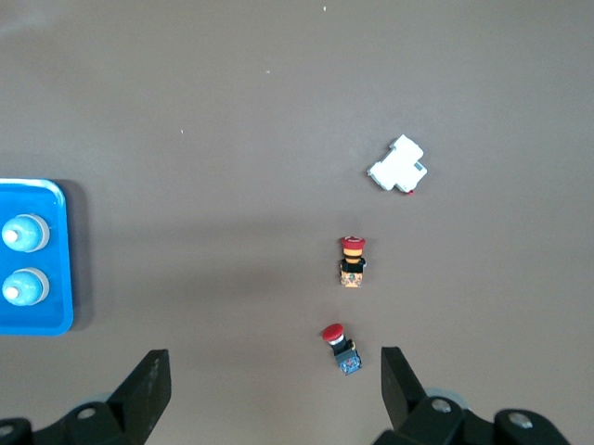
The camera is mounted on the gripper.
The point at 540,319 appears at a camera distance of 0.60 m.
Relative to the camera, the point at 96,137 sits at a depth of 0.59 m.
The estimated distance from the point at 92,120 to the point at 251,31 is 0.30 m.
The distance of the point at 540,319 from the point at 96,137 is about 0.80 m.
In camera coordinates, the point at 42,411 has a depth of 0.66 m.
